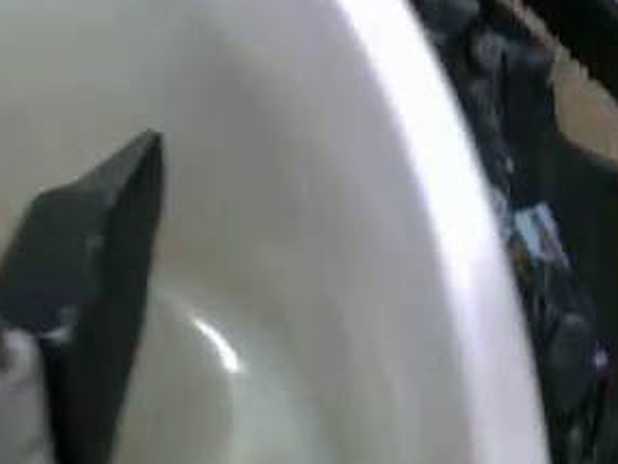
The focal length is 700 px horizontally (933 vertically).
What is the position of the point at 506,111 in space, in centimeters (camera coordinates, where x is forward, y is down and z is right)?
(39.7, -5.1, 11.0)

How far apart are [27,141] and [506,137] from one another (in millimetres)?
274

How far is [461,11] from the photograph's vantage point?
412 mm

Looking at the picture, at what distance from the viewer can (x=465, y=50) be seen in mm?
409

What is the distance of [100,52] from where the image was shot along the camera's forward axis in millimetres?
177

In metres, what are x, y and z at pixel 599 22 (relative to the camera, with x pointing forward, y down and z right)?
(0.373, -0.084, 0.153)

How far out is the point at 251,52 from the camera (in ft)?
0.491

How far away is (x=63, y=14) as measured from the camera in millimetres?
171

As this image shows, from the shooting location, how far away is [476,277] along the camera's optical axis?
0.351 feet

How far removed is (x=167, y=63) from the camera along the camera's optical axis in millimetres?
172

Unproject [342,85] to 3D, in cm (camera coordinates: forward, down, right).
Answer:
(12.7, -2.0, 0.6)

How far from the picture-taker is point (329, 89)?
131 millimetres

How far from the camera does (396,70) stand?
4.61 inches
